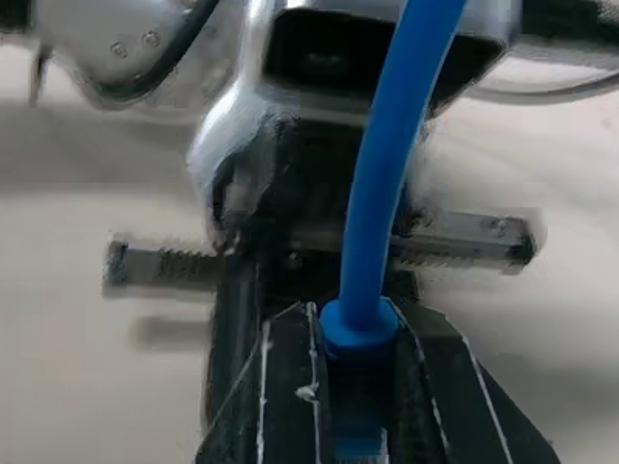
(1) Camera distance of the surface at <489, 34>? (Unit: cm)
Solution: Around 11.6 cm
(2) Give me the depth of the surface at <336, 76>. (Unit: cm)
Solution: Around 12.9 cm
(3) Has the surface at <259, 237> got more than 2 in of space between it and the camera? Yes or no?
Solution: Yes
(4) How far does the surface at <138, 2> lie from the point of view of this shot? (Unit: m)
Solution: Around 0.190 m
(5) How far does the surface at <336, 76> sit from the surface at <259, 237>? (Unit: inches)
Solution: Around 1.6 in
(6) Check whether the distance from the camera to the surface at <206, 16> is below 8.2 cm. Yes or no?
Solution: No
